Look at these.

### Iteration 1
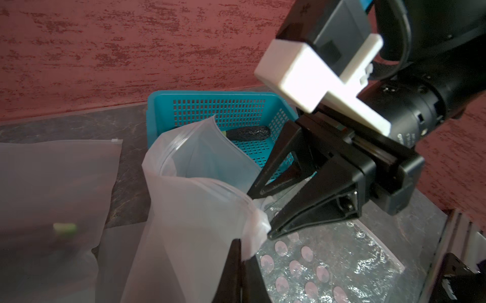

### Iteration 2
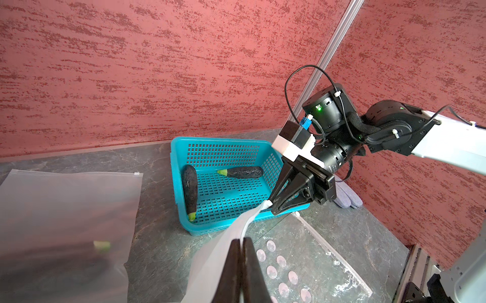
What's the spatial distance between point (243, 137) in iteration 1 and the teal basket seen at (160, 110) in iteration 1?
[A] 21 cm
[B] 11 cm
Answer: A
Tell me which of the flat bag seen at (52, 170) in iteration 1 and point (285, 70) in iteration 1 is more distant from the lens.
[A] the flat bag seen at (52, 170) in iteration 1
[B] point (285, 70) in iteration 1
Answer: A
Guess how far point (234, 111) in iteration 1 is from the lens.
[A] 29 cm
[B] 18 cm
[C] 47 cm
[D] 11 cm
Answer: C
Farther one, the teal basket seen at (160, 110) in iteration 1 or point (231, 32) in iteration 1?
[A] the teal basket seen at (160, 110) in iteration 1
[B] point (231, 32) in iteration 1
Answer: B
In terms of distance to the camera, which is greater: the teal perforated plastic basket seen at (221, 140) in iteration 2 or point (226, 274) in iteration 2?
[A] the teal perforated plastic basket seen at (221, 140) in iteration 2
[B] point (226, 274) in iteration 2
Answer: A
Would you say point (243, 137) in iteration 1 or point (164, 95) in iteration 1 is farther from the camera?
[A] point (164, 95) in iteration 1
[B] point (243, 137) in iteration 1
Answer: B
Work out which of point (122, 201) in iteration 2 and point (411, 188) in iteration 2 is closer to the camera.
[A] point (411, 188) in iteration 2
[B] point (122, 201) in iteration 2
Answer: B
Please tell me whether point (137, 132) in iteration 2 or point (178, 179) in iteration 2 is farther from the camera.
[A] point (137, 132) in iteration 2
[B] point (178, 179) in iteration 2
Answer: A
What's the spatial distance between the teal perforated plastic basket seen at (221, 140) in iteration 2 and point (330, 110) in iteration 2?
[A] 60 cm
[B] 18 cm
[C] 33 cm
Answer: C
